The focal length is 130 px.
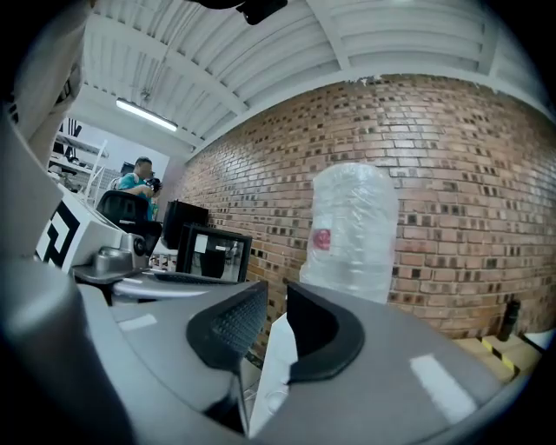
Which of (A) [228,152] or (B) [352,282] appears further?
(A) [228,152]

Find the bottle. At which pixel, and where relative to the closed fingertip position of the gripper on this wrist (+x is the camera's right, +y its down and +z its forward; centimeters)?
(352,229), offset (16.8, -3.1, 16.2)

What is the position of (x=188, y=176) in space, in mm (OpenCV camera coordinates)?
(-1744, -850, 2177)

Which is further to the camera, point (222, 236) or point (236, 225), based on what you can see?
point (236, 225)

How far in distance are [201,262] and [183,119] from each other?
2701mm

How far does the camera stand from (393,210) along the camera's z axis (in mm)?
265

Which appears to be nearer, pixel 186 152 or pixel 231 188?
pixel 231 188

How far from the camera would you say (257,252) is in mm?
886

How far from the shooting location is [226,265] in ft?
2.397

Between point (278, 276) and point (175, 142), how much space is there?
11.152ft

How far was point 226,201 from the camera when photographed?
3.991 feet

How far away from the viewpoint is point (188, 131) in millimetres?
2094

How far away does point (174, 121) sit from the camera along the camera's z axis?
5.723 feet

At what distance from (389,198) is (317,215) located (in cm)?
19.2

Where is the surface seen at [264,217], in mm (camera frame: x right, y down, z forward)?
(-103, -16, 907)

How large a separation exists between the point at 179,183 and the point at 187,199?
42.01 inches

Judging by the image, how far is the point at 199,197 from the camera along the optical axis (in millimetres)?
1633

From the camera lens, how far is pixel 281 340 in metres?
0.267
